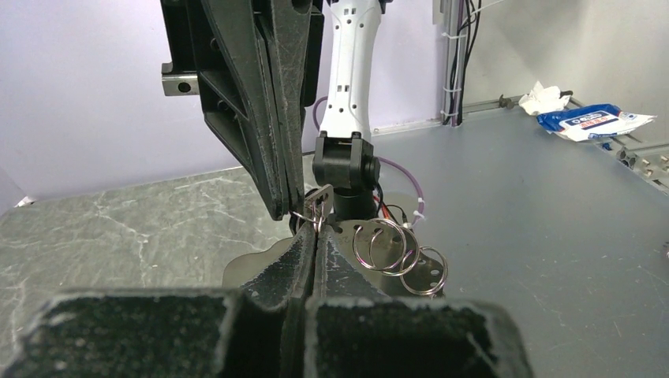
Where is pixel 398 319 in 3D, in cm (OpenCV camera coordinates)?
(0.6, 1.2, 3.3)

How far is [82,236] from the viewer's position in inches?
24.82

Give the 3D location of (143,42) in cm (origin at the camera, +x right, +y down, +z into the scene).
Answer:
(-35.7, -28.0, 63.2)

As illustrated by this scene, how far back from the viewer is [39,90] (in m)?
0.67

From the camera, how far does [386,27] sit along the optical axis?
66.1cm

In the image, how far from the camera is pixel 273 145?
0.12 m

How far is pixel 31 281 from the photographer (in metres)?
0.55

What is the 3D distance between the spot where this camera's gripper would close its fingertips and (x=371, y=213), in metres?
0.39

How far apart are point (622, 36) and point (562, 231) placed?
23.42 inches

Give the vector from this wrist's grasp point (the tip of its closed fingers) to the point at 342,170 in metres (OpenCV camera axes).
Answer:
(0.018, -0.045, 0.300)

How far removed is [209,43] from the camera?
0.15 metres

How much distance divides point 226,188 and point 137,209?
0.18 metres

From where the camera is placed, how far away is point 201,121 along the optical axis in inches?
28.97

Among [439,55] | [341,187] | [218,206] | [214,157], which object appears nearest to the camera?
[341,187]

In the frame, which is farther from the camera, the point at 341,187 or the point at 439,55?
the point at 439,55

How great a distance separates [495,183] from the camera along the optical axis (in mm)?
573

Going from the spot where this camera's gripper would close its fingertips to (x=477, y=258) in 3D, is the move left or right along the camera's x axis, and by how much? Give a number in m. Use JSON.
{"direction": "right", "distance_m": 0.199}

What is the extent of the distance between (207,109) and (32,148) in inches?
32.46

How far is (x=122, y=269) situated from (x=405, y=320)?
62.8 cm

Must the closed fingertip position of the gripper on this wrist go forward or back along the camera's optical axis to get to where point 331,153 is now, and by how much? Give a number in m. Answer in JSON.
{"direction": "forward", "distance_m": 0.305}

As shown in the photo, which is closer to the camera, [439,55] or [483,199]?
[483,199]

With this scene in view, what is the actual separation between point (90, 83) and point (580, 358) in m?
0.89

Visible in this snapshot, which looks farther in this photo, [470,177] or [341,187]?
[470,177]

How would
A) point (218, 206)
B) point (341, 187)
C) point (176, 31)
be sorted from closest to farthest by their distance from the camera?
point (176, 31), point (341, 187), point (218, 206)

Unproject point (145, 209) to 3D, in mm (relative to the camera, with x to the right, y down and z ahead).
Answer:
(-371, 37, 668)

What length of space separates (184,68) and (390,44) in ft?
1.95

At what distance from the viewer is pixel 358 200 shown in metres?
0.50
